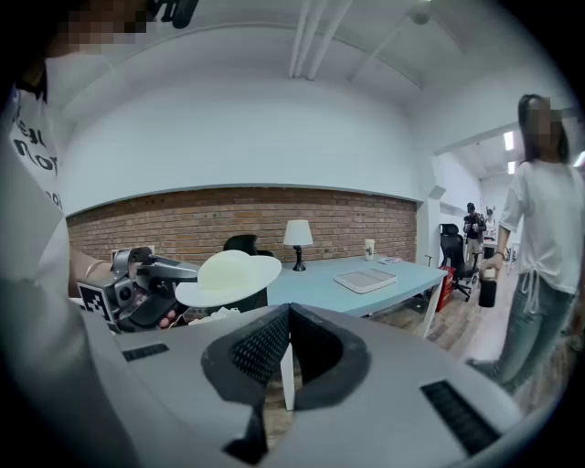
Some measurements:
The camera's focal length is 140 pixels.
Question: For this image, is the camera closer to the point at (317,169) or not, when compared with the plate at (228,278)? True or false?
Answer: False

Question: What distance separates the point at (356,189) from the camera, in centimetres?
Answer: About 125.3 cm from the camera.

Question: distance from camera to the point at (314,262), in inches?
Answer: That's 47.9 in.

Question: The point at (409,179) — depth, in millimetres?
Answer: 1427 mm, roughly.

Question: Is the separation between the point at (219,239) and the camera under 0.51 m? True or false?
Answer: False

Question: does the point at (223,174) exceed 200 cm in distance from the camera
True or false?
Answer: False

